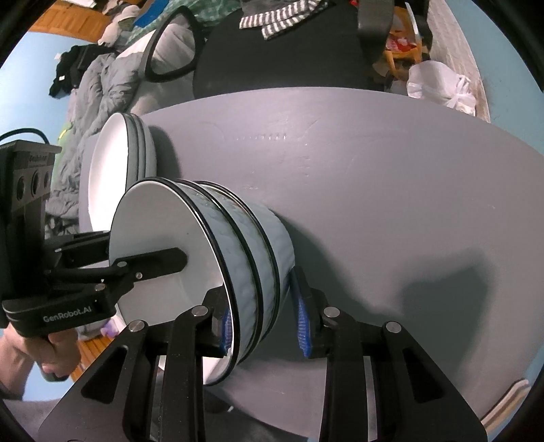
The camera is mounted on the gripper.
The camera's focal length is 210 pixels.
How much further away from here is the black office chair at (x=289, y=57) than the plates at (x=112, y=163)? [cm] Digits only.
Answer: 10.1
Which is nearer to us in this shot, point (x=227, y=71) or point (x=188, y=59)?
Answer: point (x=227, y=71)
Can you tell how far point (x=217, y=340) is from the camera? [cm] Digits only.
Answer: 7.0
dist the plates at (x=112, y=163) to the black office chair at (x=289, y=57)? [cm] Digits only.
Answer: 40.1
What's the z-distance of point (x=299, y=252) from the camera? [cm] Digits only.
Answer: 15.2
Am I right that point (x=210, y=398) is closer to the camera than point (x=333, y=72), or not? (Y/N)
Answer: Y
